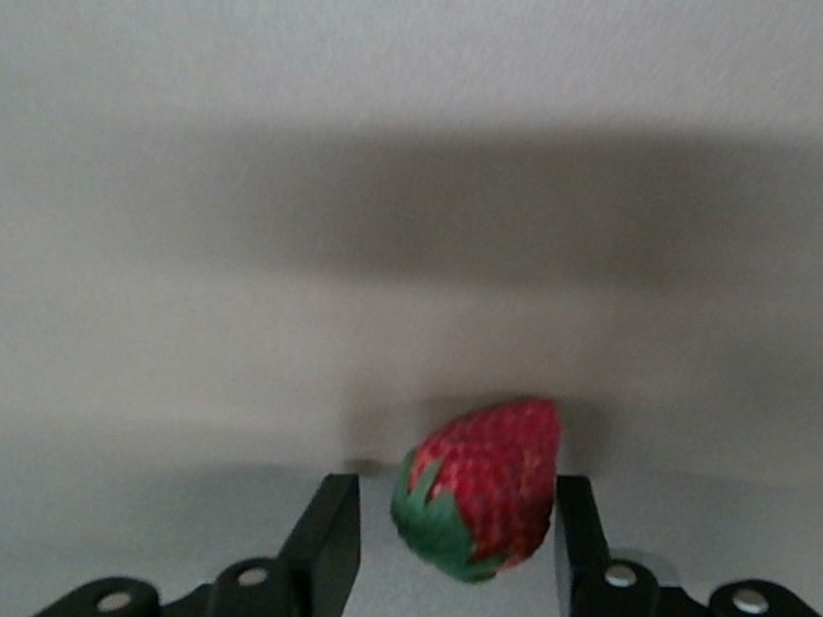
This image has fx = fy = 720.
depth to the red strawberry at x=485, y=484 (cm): 12.8
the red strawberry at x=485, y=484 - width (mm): 30
